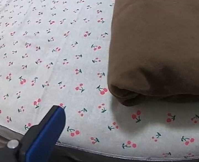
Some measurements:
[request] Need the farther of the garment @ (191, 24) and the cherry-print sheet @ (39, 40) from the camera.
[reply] the cherry-print sheet
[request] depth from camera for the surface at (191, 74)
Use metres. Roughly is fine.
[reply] about 0.15 metres
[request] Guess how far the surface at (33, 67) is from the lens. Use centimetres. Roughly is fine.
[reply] about 29 centimetres
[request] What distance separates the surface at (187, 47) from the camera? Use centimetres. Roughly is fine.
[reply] about 15 centimetres
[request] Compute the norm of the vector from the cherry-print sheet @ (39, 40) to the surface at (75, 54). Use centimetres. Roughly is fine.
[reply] about 10 centimetres
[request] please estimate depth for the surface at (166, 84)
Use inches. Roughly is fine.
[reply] about 6 inches
